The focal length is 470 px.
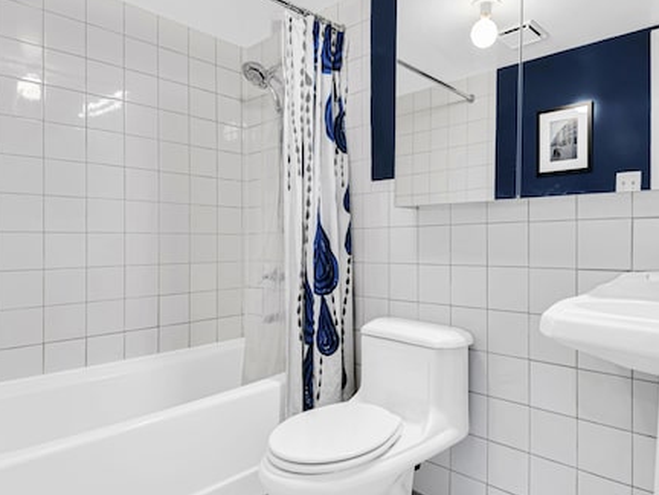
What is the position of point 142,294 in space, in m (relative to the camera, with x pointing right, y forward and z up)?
(-0.90, 2.41, -0.22)

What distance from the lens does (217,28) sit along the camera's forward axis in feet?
8.43

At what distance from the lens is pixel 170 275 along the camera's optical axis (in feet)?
8.23

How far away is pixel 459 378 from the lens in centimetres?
160

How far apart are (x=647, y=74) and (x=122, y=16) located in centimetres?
225

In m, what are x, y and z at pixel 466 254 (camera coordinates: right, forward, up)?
(0.51, 1.68, -0.02)

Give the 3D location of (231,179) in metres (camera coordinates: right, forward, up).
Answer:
(-0.55, 2.75, 0.39)

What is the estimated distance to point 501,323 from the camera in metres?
1.58

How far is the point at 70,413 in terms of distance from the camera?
2095 mm

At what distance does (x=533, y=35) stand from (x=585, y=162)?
0.46 metres

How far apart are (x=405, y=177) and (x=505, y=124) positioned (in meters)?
0.45

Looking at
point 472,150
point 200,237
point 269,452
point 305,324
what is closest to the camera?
point 269,452

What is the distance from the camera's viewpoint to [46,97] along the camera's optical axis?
212 cm

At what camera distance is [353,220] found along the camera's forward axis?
2.12 m

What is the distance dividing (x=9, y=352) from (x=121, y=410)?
0.50 meters

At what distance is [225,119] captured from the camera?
2.72m

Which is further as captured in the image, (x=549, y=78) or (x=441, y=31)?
(x=441, y=31)

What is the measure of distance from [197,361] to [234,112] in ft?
4.57

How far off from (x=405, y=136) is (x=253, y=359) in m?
1.15

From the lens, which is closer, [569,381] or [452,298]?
[569,381]

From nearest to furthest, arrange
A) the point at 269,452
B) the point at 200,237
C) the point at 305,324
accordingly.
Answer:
the point at 269,452, the point at 305,324, the point at 200,237

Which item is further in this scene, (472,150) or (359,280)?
(359,280)

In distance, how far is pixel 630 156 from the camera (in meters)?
1.23
